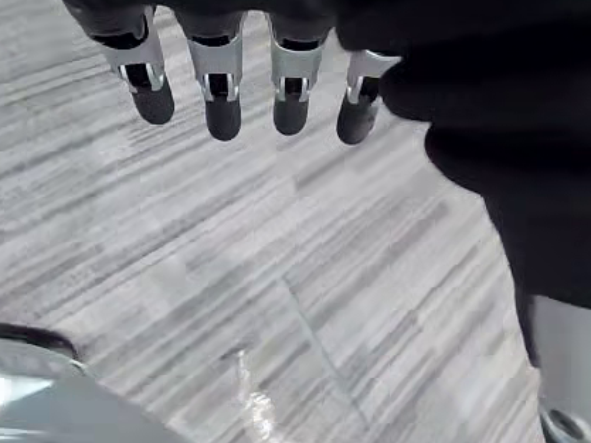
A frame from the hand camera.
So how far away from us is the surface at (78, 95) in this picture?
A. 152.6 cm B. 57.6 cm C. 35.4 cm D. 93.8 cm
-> B
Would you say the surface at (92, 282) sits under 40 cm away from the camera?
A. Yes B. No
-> B
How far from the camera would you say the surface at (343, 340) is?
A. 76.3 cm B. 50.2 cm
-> A
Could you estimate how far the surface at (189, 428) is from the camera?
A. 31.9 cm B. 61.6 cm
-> B
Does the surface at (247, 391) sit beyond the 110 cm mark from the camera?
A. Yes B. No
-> B
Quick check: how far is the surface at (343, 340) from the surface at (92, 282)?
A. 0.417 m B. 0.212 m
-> A
